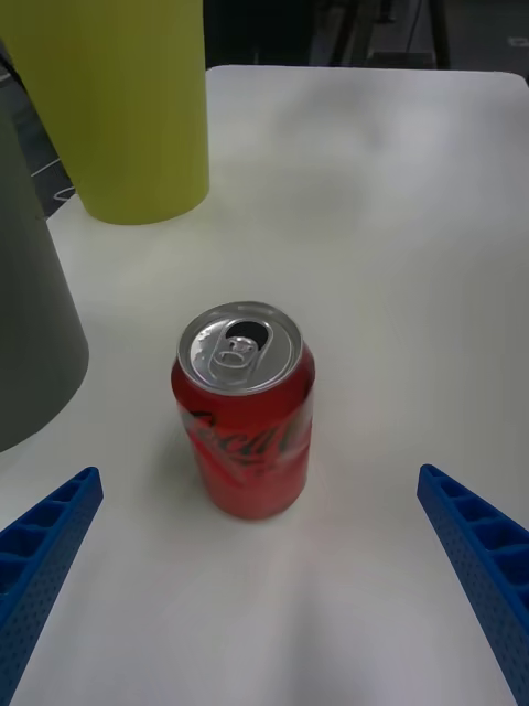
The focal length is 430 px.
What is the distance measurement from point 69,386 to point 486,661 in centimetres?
30.6

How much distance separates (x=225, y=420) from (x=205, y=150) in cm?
42.3

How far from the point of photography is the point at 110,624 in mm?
227

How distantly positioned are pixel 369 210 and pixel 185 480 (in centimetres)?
37.1

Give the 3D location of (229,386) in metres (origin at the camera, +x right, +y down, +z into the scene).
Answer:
(-0.013, 0.013, 0.175)

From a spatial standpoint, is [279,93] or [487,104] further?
[279,93]

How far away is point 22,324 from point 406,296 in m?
0.310

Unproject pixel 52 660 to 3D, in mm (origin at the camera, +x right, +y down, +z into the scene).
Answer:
(-107, 154, 217)

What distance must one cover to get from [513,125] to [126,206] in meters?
0.583

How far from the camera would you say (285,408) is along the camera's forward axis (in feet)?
0.597

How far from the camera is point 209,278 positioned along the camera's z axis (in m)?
0.422

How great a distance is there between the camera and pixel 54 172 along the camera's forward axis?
96.76 inches

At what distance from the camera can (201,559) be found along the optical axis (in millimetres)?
248

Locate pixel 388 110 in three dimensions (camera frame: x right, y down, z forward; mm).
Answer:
(205, -399, 701)

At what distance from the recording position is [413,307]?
38.5 cm

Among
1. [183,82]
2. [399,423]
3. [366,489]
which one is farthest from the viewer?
[183,82]

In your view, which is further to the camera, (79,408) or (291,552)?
(79,408)

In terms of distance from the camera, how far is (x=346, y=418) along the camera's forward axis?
0.309 meters

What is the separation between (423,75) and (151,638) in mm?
972

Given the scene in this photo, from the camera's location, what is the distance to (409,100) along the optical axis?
28.67 inches

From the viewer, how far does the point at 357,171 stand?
0.563 m

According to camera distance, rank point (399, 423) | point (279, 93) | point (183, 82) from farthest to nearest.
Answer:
point (279, 93) > point (183, 82) > point (399, 423)

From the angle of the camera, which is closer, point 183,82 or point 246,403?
point 246,403
